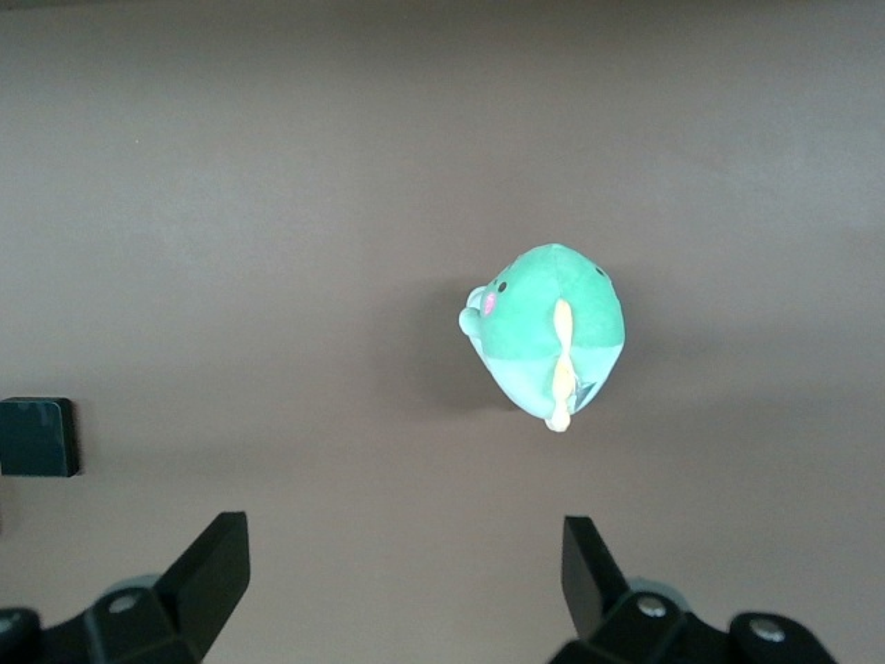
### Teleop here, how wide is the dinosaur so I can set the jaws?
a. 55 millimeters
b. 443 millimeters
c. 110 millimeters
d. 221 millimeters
c

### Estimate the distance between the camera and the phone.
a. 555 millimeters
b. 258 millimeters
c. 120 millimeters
a

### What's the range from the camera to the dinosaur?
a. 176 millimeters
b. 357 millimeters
b

